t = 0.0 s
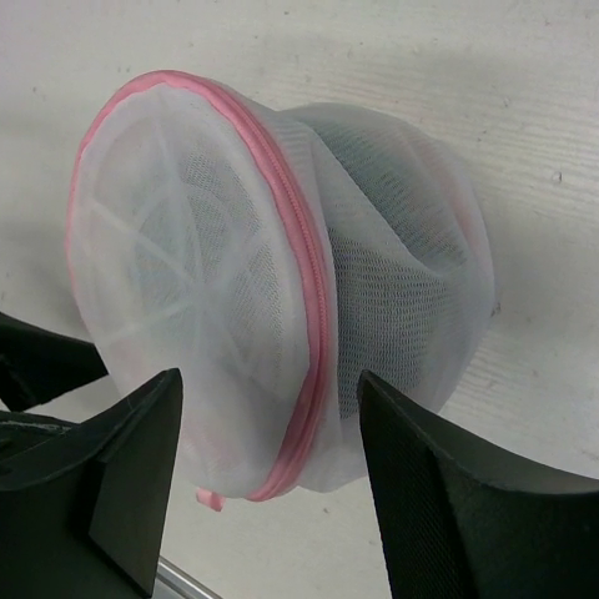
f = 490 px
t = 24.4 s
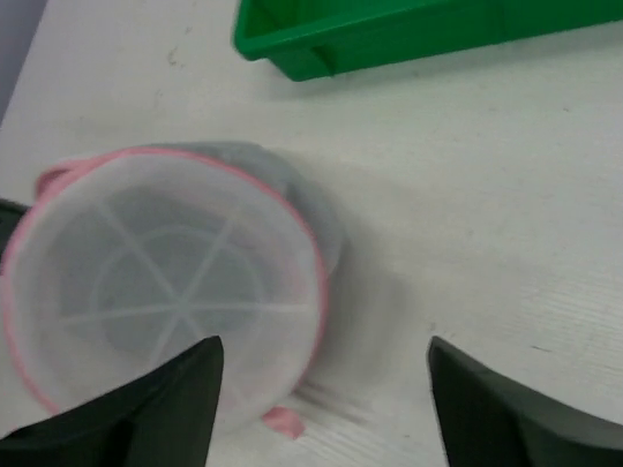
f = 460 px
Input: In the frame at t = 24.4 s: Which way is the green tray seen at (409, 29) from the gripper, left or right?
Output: Going by the photo, right.
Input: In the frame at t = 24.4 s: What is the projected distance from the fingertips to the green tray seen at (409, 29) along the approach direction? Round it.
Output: Looks like 23 cm.
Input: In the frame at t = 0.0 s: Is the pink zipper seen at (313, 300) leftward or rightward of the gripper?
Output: Should be right.
